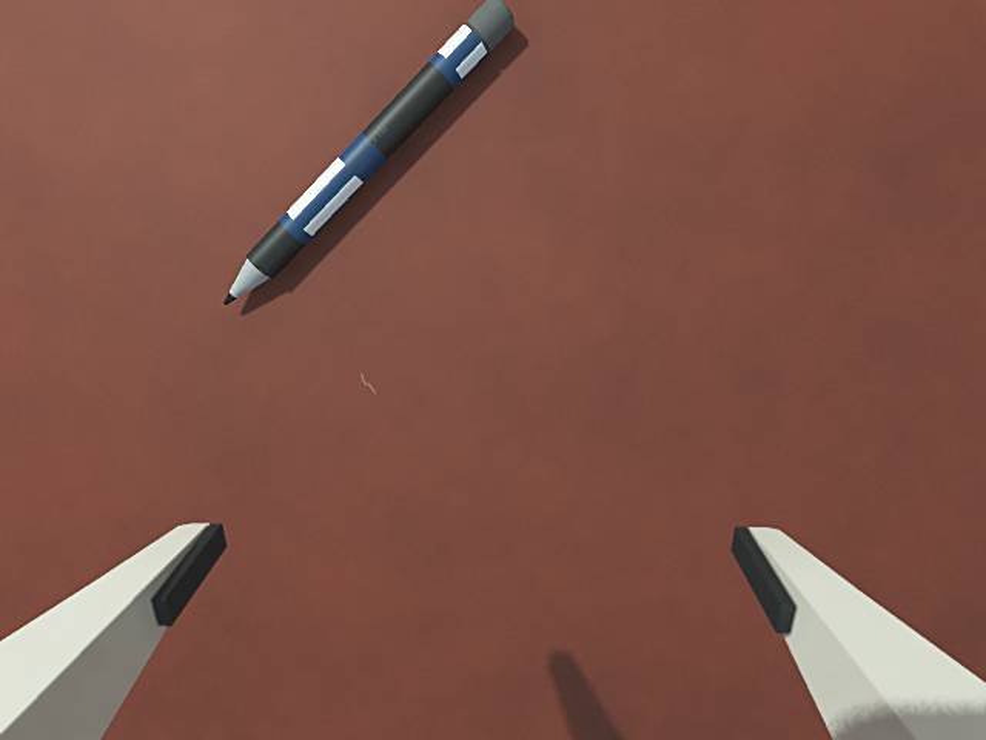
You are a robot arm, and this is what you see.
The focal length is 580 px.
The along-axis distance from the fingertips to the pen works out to 9.9 cm.
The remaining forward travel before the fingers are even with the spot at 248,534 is 7.6 cm.
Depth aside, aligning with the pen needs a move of 3.2 cm left and 5.1 cm up.
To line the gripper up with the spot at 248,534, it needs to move 7.3 cm left.
